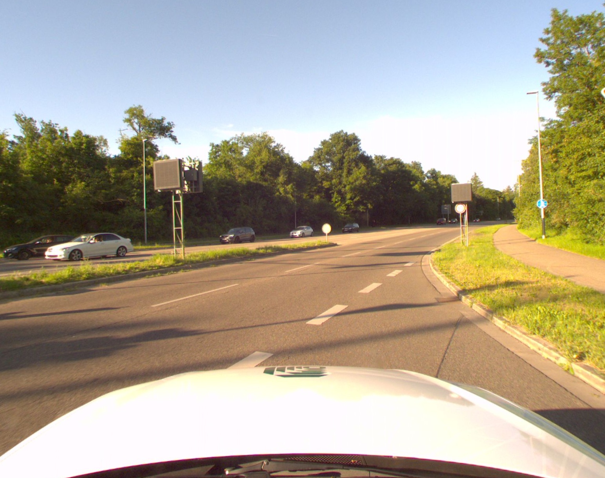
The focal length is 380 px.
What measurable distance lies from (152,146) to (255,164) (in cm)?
1575

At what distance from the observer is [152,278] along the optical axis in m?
10.9

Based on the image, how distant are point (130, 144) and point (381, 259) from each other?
125 ft

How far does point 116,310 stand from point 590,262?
43.6 feet

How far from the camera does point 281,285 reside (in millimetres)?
9627

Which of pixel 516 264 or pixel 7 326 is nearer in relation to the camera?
pixel 7 326

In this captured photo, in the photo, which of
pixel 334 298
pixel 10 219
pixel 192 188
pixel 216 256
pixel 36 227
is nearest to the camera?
pixel 334 298

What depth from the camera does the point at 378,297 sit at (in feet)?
26.7

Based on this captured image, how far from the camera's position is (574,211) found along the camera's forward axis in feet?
62.4

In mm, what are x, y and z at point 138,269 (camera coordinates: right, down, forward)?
(-5143, 917, 11742)

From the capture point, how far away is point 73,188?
39357mm

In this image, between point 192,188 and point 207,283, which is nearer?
point 207,283

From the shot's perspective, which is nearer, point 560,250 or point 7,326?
point 7,326

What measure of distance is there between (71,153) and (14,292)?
40.0 meters

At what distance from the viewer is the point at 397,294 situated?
27.5 ft

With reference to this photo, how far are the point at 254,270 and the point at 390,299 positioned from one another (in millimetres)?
5849

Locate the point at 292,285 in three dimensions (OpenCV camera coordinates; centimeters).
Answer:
(-28, 113, 965)

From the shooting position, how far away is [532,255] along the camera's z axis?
1522 cm

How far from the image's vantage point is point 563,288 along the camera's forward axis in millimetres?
8021

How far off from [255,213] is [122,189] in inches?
732

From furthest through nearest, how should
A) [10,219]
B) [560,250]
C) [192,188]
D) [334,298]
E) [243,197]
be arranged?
[243,197] > [10,219] > [560,250] > [192,188] > [334,298]

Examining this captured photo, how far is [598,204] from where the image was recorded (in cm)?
1761

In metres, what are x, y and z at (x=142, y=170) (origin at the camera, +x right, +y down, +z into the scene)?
(-18.94, -7.93, 43.63)
